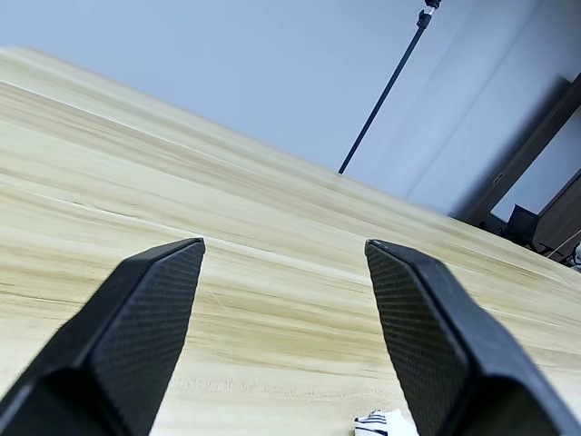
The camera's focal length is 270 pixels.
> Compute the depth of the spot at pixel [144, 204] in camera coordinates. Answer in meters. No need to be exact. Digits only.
0.31
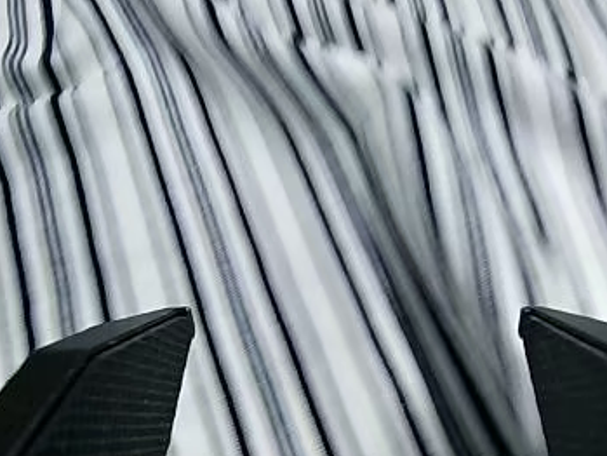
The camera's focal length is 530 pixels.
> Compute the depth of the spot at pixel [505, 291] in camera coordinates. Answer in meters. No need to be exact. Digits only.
0.13
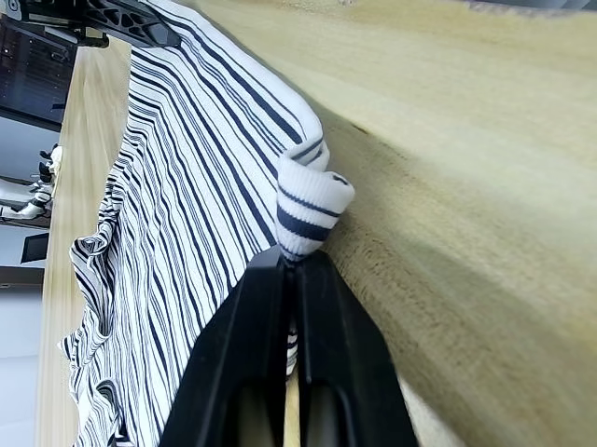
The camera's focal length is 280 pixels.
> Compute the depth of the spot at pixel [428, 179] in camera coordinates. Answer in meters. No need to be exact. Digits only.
0.08
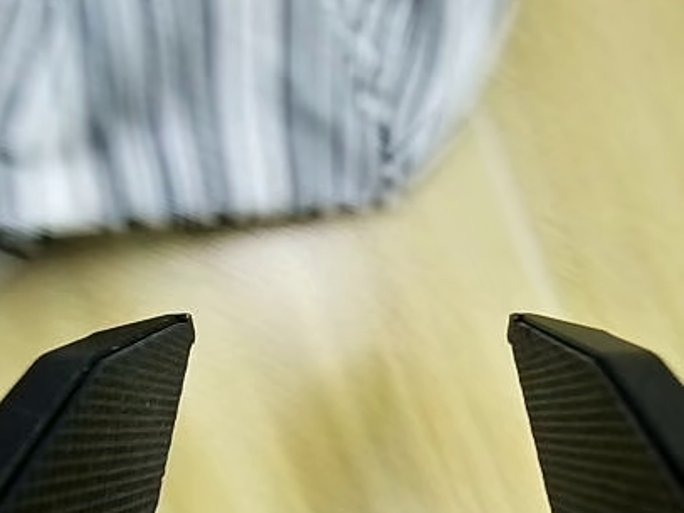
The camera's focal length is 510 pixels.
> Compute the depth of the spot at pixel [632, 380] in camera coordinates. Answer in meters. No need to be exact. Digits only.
0.06
